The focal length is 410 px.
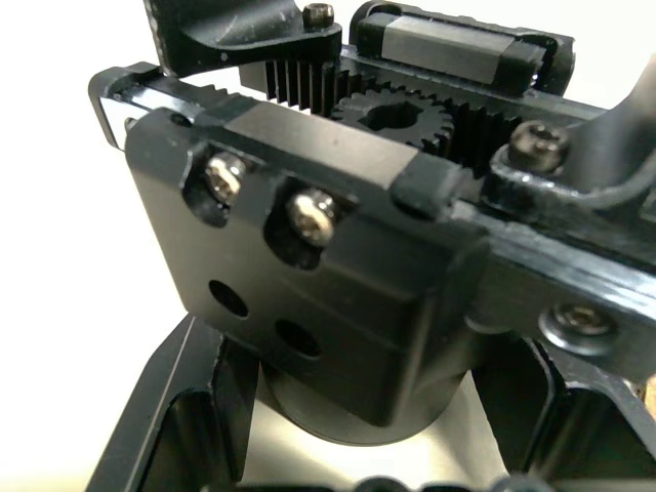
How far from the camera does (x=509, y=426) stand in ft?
0.23

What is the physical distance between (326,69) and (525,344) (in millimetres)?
56

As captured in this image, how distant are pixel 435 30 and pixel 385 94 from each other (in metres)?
0.01

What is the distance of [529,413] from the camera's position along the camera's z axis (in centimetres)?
6.5

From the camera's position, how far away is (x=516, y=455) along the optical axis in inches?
2.68

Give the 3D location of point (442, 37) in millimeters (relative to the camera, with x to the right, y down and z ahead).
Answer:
(17, -31, 60)

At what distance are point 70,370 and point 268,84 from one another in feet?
0.25

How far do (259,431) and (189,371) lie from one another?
31 millimetres

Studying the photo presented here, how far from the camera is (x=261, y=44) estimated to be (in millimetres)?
59

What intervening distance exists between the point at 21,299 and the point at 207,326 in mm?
65

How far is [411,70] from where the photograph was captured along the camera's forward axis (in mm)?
64

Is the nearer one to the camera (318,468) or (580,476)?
(580,476)

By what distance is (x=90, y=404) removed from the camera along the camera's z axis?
0.09 m

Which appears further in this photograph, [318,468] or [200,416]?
[318,468]

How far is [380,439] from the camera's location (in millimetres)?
79

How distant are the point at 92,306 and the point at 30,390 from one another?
0.071 feet

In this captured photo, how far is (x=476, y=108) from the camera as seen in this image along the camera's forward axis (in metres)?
0.06

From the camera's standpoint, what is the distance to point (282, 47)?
2.40 inches

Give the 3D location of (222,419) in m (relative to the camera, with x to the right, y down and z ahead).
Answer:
(-0.016, 0.028, 0.063)

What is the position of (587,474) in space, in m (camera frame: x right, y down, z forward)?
(0.040, 0.035, 0.060)
